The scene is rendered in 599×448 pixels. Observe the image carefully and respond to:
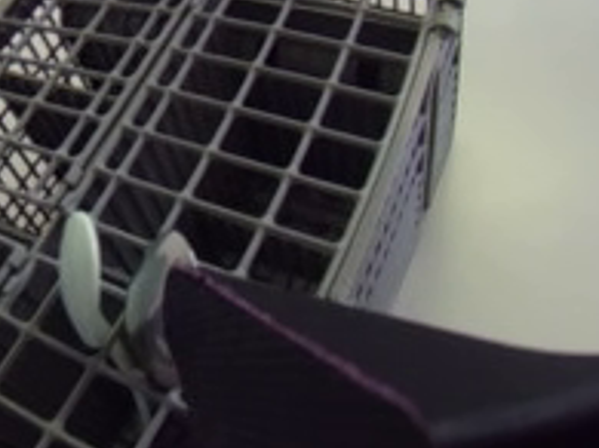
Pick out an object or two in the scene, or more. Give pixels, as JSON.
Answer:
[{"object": "green utensil", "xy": [81, 277]}, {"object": "basket", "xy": [290, 161]}]

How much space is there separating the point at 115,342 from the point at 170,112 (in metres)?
0.07

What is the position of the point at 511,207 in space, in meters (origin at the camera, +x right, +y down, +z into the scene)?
(0.092, -0.004, 0.291)

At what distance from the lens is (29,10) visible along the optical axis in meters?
0.21

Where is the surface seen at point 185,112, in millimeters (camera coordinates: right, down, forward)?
(-31, -31, 188)

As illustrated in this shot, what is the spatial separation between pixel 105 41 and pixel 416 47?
3.61 inches

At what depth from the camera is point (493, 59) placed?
332 millimetres

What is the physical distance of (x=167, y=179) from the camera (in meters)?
0.18

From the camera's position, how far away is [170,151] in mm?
183

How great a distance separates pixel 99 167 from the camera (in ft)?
0.57

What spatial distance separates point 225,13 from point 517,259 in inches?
6.23

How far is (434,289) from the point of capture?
0.28 meters

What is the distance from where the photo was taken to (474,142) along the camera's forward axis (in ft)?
1.01

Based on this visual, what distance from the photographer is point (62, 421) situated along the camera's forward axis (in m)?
0.14
